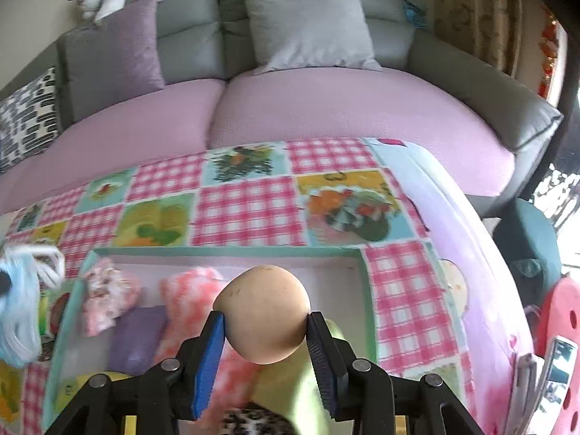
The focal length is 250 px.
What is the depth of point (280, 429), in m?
0.122
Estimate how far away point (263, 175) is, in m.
0.315
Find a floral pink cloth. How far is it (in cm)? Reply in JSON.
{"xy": [106, 295], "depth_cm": 20.0}
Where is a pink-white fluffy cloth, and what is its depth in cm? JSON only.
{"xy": [189, 291], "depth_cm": 15.5}
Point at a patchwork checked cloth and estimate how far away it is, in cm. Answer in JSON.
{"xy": [250, 209], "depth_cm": 28.4}
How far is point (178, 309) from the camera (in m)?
0.152
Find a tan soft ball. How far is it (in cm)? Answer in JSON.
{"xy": [264, 313], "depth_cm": 11.6}
